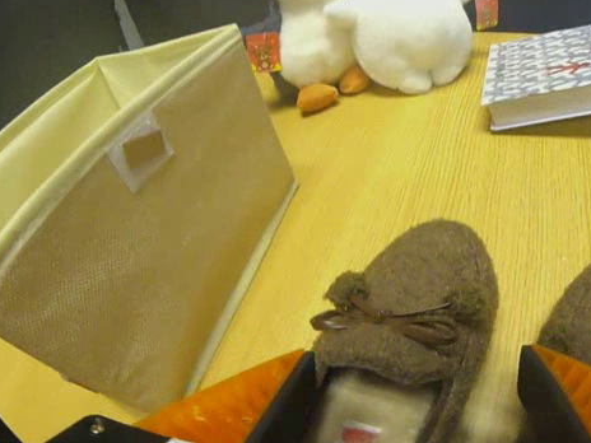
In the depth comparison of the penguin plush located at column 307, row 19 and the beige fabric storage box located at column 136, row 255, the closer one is the beige fabric storage box.
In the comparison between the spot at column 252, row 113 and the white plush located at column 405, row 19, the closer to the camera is the spot at column 252, row 113.
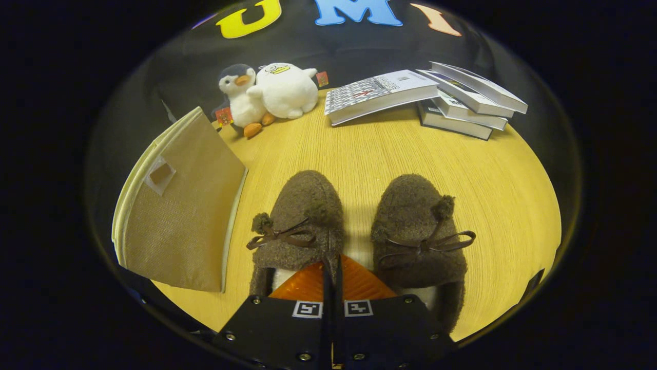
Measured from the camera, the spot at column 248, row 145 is thirty-five centimetres away.
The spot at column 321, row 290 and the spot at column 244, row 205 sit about twenty-three centimetres from each other.
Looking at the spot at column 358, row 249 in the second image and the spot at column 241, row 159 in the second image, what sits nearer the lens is the spot at column 358, row 249 in the second image.
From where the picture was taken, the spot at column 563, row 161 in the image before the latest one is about twenty-nine centimetres away.
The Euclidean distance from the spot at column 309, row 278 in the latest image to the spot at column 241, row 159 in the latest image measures thirty-three centimetres.
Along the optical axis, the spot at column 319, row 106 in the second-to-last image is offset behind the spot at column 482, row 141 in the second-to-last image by twelve centimetres.
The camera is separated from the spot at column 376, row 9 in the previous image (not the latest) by thirty-seven centimetres.
